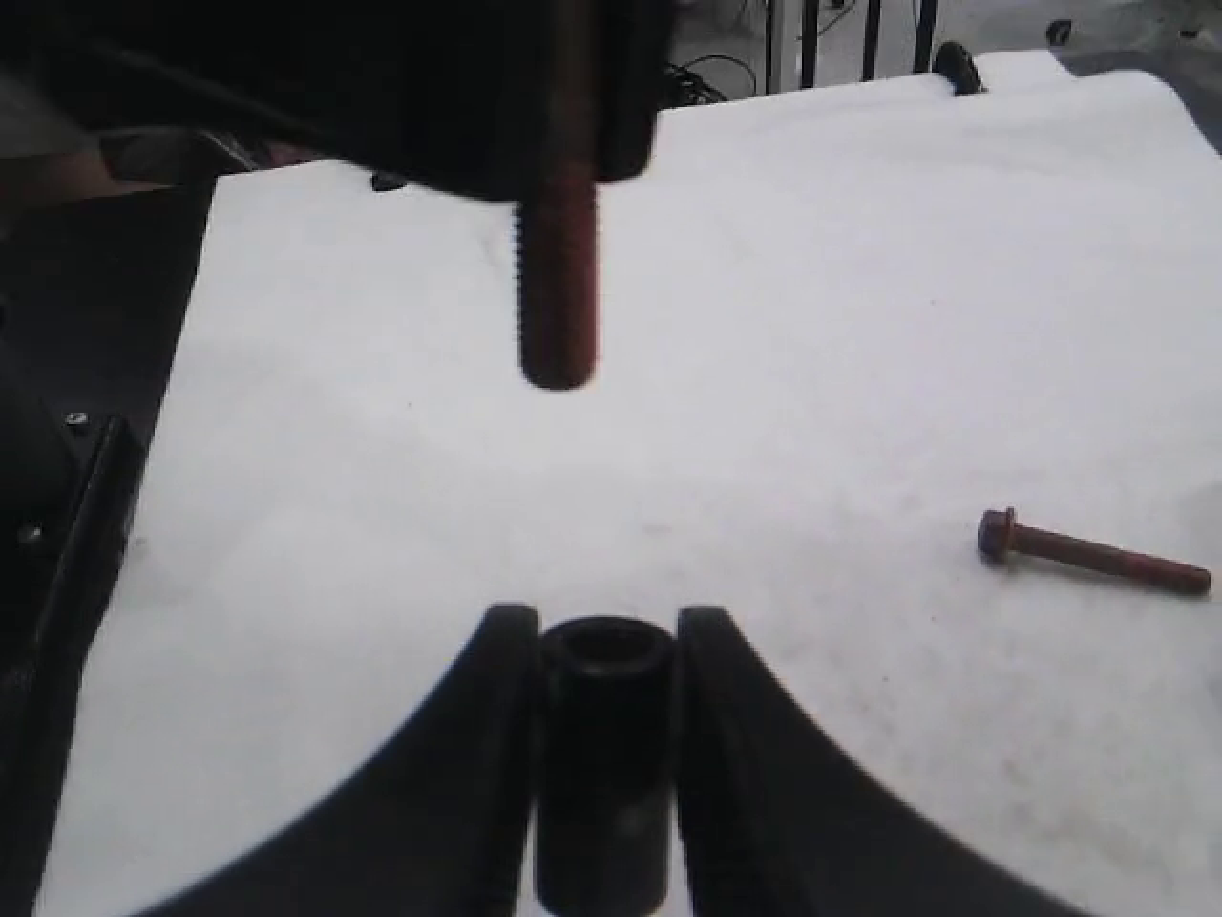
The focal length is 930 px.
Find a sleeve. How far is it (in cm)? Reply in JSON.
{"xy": [604, 753], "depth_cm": 10.3}
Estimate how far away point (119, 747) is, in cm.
30.5
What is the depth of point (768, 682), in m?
0.10
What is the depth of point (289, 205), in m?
0.60
